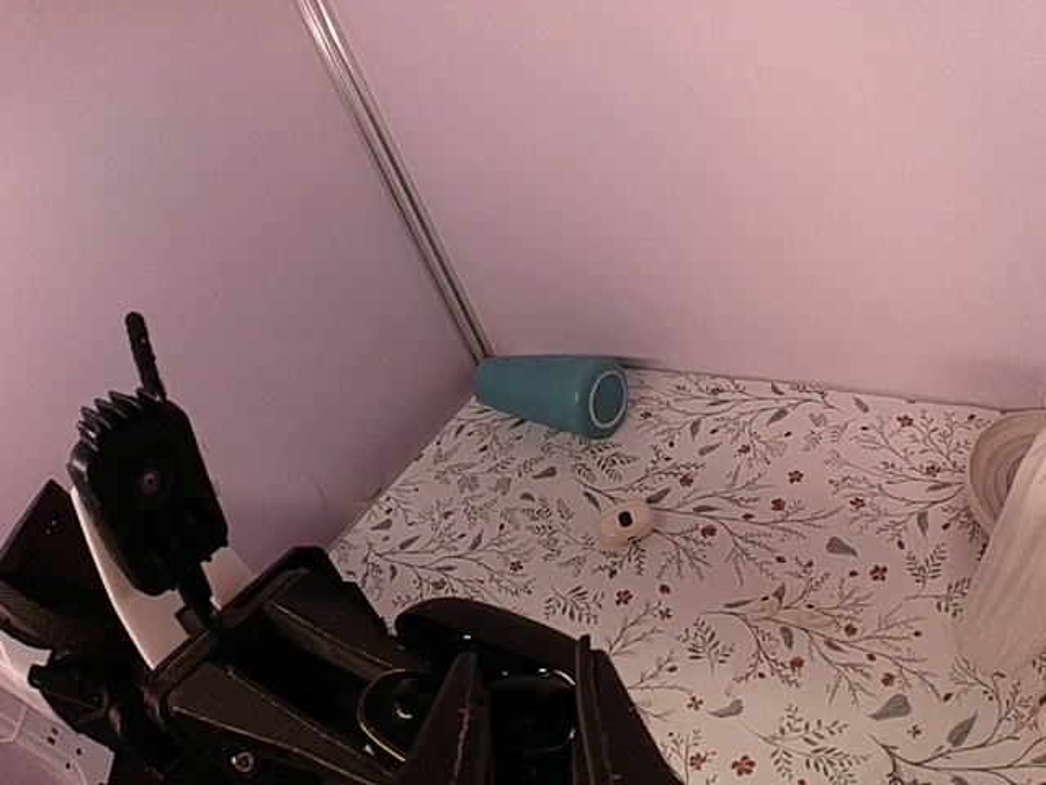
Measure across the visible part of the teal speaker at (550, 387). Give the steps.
Real size ≈ 8.5 cm
Edges: (550, 355), (550, 426)
Apparent size = 426 − 355 = 71 px
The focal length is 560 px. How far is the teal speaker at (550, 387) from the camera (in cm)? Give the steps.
Distance = focal length × real size / apparent size = 560 × 8.5 / 71 = 67.0 cm
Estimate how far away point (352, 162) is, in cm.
73.0
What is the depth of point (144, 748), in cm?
11.6
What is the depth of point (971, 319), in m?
0.428
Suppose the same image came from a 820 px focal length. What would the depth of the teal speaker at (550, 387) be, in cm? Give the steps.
Distance = focal length × real size / apparent size = 820 × 8.5 / 71 = 98.2 cm
